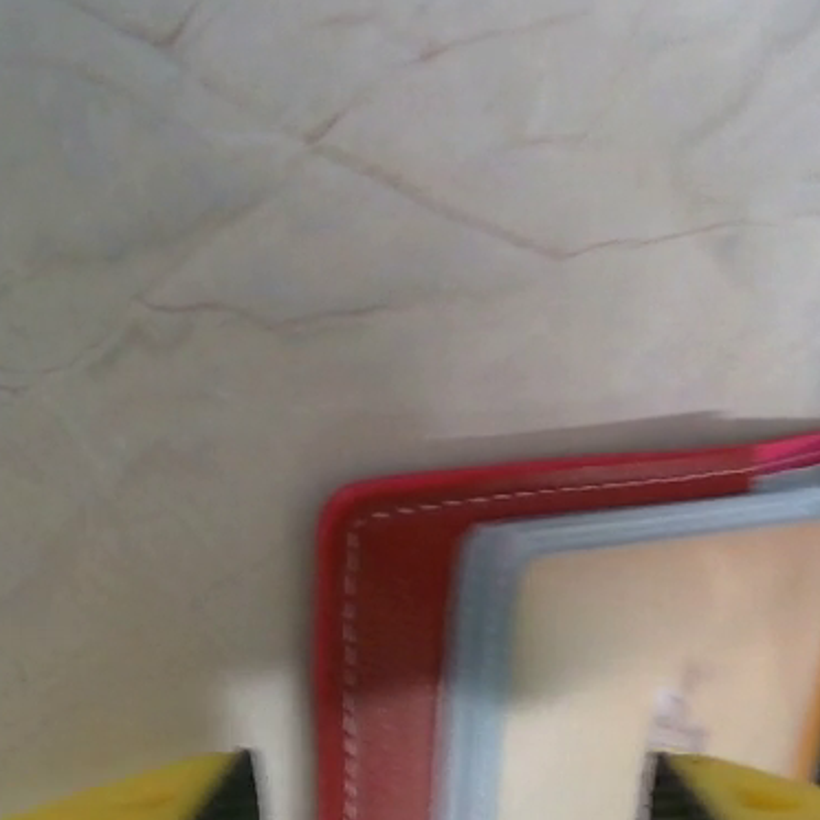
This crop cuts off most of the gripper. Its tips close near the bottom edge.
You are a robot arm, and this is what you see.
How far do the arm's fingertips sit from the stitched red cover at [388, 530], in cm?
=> 3.0cm.
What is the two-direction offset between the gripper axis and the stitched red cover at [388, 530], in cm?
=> Left by 0.7cm, up by 2.5cm.
